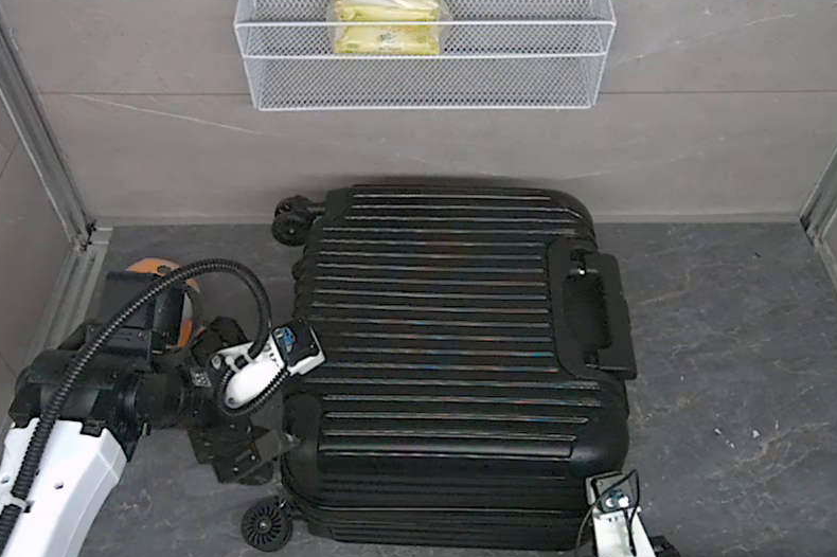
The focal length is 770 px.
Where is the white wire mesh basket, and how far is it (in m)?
(350, 39), 0.881 m
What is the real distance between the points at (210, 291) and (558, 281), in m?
0.536
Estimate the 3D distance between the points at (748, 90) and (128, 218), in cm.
97.1
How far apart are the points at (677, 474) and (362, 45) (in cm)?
64.5
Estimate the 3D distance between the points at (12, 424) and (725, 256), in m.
1.028
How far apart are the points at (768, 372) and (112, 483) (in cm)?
88.4
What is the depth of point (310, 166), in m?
1.191
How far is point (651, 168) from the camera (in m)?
1.202
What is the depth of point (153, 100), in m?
1.091
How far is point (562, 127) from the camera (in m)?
1.117
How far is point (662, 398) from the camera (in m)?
1.031
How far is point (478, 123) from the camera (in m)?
1.117
